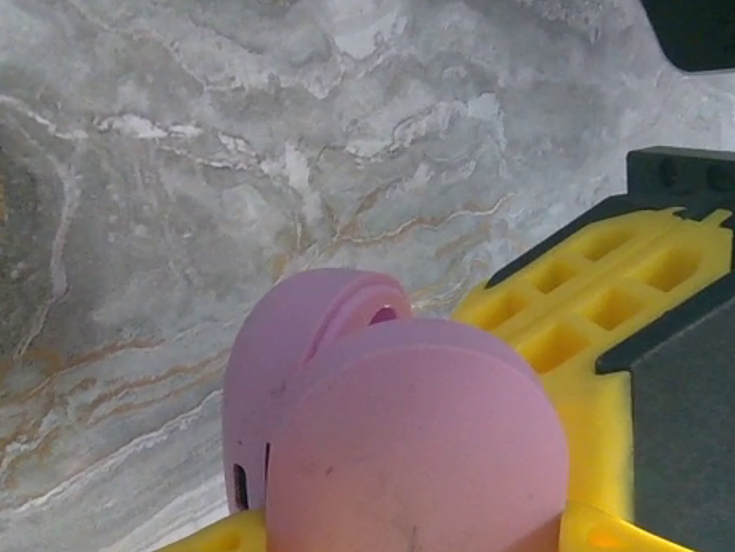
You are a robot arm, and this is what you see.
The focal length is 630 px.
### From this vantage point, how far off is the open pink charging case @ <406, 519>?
about 3.0 in

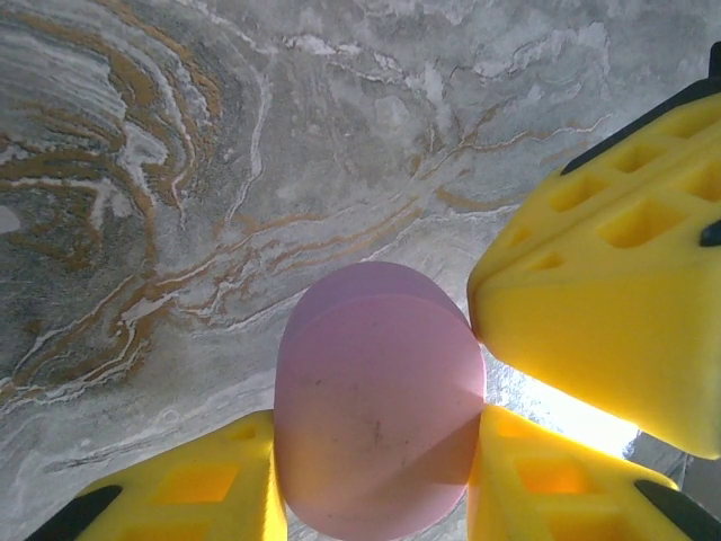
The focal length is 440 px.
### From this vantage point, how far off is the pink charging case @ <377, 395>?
about 3.1 in

